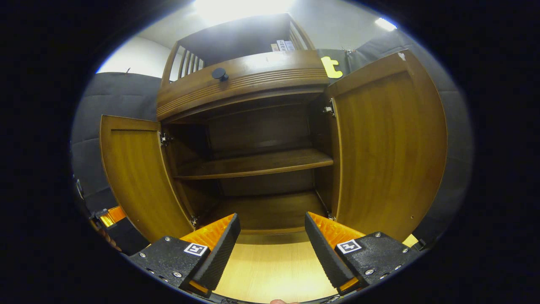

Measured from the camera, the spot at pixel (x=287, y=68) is 11.0 inches away.
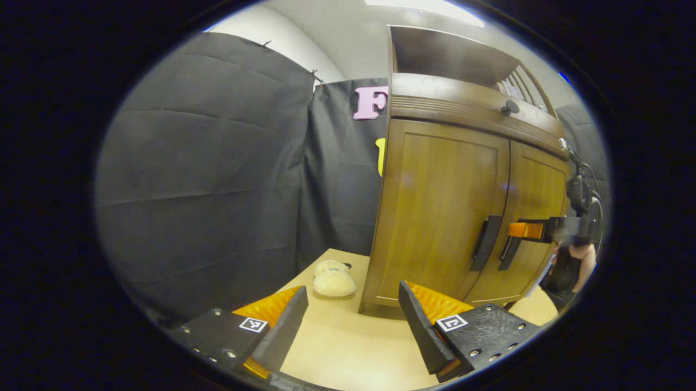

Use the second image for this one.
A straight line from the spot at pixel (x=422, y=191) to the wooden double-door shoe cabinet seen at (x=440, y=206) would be 1.9 inches long.
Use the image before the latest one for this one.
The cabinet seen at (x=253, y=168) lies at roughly 15.8 inches from the camera.
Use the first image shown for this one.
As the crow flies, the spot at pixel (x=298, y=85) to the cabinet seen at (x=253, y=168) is 11.5 inches.
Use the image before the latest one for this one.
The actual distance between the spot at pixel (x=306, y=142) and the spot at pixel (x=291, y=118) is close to 6.6 inches.
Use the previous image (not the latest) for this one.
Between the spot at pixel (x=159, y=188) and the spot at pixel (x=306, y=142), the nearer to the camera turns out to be the spot at pixel (x=159, y=188).
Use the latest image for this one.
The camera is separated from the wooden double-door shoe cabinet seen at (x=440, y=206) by 11.8 inches.
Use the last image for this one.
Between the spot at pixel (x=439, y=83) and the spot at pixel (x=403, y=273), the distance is 19.3 inches.
